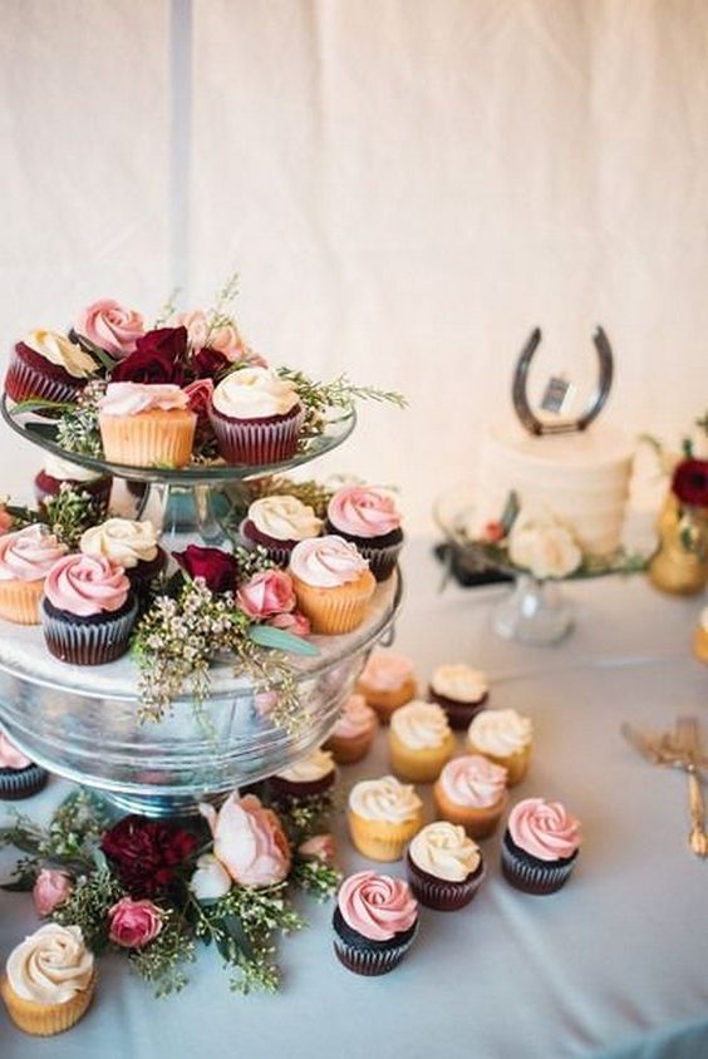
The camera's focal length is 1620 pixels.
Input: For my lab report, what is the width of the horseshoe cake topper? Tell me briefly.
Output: Around 11 centimeters, I'd say.
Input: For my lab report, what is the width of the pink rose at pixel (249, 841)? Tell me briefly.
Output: Around 5 centimeters, I'd say.
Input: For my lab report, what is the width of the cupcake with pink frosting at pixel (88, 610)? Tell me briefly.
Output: Around 7 centimeters, I'd say.
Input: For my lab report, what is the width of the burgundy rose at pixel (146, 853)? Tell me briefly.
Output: Around 7 centimeters, I'd say.
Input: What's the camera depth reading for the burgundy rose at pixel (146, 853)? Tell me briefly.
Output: 123 centimeters or so.
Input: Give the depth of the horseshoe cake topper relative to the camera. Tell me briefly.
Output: About 169 centimeters.
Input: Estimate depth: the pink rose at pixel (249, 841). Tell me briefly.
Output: 123 centimeters.
